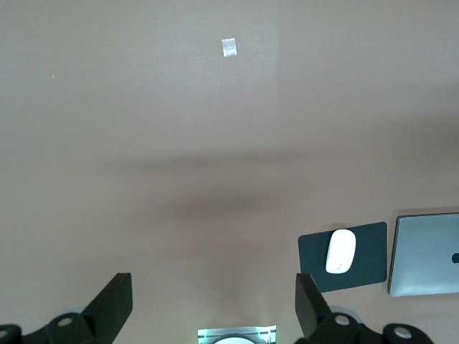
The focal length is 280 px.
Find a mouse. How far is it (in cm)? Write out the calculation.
Position in the image: (340, 251)
Edge pixels: (328, 249), (354, 254)
Span in pixels = √((354 − 328)² + (254 − 249)²) = 26 px
True span ≈ 6.0 cm
Depth = focal length × true span / span in pixels = 280 × 6.0 / 26 = 64.6 cm
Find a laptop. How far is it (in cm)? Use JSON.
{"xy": [427, 255], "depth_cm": 65.0}
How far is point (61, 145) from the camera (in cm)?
54.5
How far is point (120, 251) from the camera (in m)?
0.617
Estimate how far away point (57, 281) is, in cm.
63.0
